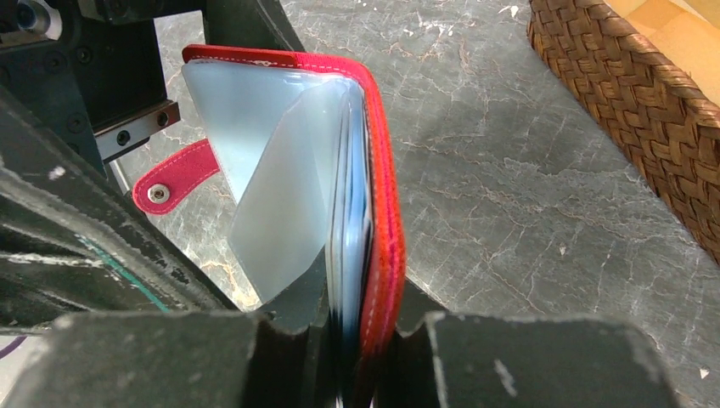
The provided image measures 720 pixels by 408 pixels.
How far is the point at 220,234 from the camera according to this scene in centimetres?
32.0

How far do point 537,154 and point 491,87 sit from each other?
0.055 meters

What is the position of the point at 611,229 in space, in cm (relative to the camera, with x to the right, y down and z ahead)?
(12.8, 1.2, 18.4)

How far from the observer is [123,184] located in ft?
1.373

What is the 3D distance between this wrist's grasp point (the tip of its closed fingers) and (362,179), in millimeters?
75

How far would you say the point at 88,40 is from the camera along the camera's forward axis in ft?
0.393

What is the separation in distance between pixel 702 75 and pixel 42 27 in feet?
0.855

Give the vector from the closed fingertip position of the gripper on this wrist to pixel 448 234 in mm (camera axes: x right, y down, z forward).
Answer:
(57, 1, 74)

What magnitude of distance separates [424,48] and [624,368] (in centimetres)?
26.9

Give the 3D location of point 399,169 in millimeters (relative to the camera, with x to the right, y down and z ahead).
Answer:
(28, -24, 251)

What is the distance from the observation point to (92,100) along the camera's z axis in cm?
13.0

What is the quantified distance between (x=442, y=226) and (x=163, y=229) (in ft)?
0.916

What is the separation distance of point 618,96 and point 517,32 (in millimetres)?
99

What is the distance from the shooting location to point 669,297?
0.167 metres

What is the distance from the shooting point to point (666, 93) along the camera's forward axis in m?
0.129

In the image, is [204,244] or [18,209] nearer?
[18,209]

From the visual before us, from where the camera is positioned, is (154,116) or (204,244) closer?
(154,116)

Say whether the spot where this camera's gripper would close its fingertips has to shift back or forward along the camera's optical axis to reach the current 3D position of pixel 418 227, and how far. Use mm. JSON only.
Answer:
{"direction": "forward", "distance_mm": 84}

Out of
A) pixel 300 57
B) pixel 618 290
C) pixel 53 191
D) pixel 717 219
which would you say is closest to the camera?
pixel 53 191

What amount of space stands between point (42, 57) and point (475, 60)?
0.744ft

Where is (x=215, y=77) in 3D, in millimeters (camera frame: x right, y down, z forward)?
(-52, -47, 134)

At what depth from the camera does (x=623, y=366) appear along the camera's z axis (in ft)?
0.102

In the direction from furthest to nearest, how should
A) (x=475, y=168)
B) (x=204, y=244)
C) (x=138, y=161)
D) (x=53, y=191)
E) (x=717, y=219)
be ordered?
(x=138, y=161)
(x=204, y=244)
(x=475, y=168)
(x=717, y=219)
(x=53, y=191)

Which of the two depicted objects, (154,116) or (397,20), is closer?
(154,116)

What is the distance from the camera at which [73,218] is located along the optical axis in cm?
6.8

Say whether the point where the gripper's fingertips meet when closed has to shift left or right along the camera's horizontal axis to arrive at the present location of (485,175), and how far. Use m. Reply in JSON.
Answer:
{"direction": "right", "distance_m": 0.078}

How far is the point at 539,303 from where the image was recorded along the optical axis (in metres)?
0.191
